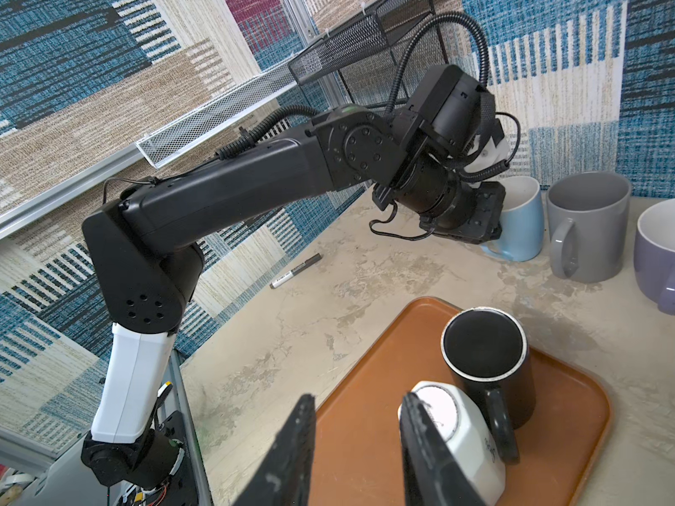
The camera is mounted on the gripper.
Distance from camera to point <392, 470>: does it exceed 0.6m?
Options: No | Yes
No
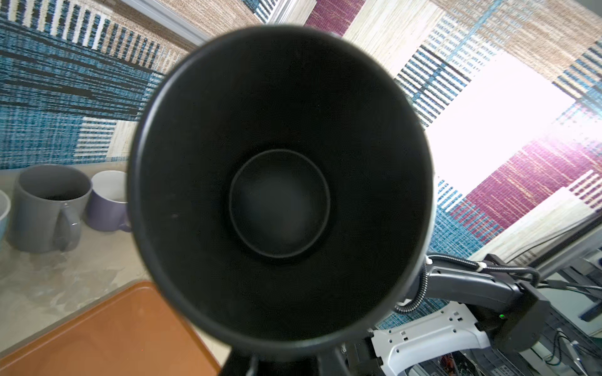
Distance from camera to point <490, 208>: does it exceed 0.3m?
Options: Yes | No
Yes
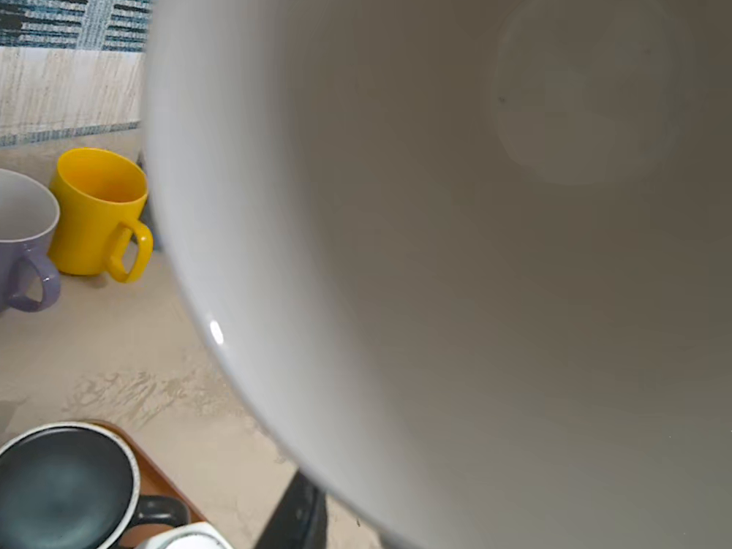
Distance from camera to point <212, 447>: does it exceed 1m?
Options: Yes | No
No
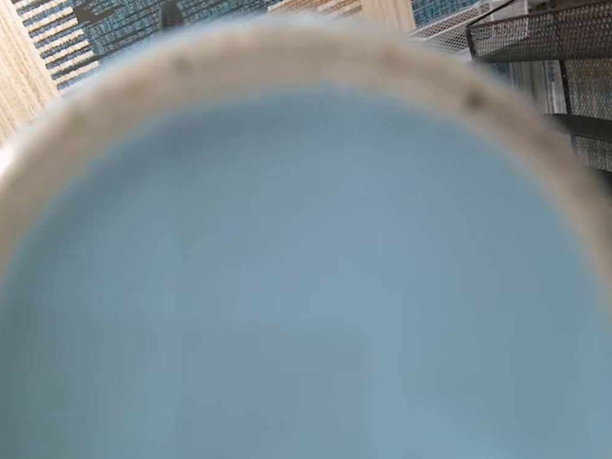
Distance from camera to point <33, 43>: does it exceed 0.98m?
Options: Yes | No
No
